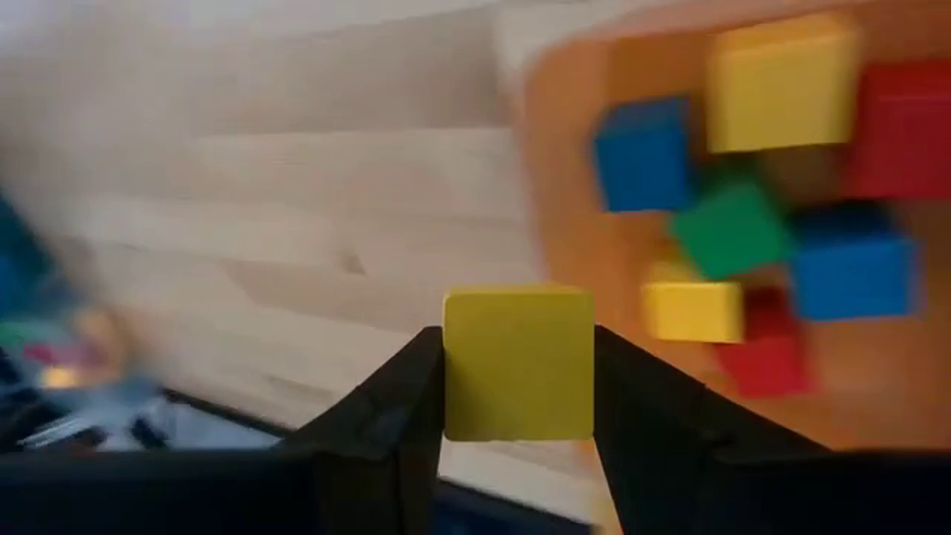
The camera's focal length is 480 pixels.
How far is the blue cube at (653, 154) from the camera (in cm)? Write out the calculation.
True size ≈ 2.8 cm
Opposite edges: (596, 160), (688, 152)
Apparent size = sqrt((688 - 596)^2 + (160 - 152)^2) = 92 px
Depth = focal length * true size / apparent size = 480 * 2.8 / 92 = 14.6 cm
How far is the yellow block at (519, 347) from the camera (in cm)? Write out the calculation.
True size ≈ 2.9 cm
Opposite edges: (519, 287), (519, 439)
Apparent size = 439 - 287 = 152 px
Depth = focal length * true size / apparent size = 480 * 2.9 / 152 = 9.2 cm
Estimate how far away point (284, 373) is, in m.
0.449
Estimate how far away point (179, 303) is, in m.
0.452
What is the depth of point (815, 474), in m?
0.043
